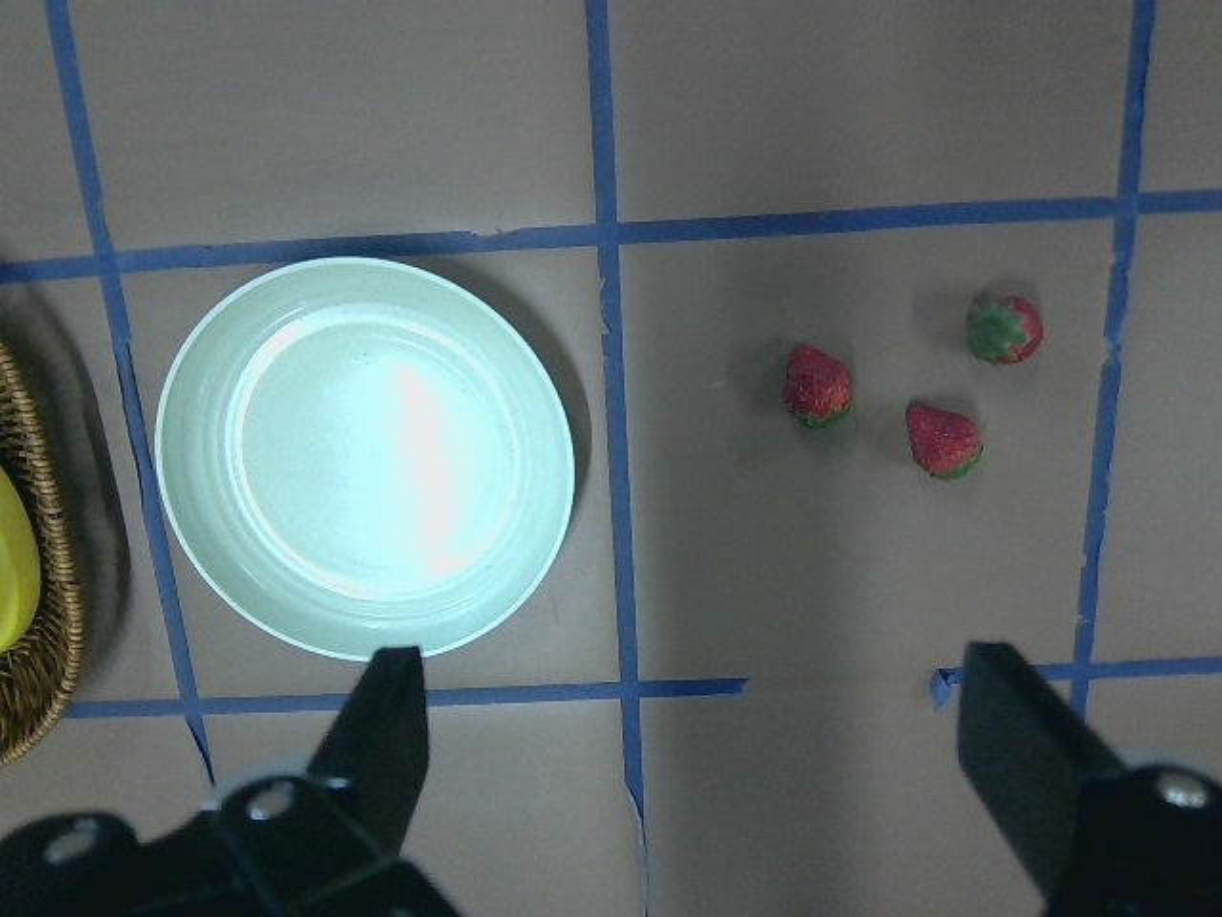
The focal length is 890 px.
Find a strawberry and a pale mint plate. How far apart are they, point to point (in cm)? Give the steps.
Strawberry: at (816, 381), depth ≈ 40.4 cm
Pale mint plate: at (367, 444), depth ≈ 43.5 cm
Offset across the image ≈ 21.4 cm
Depth offset = 43.5 - 40.4 = 3.1 cm
Distance = √(offset across the image² + depth offset²) = √(21.4² + 3.1²) = 21.6 cm
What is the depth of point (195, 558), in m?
0.43
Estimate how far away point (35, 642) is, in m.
0.46
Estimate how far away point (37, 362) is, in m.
0.43
